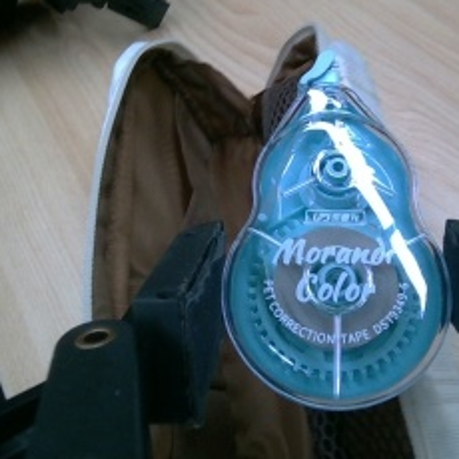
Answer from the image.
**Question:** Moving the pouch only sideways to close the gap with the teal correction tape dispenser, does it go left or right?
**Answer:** right

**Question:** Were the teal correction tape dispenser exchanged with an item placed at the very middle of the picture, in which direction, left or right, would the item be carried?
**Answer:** right

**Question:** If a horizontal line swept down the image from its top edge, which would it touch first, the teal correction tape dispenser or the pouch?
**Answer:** the pouch

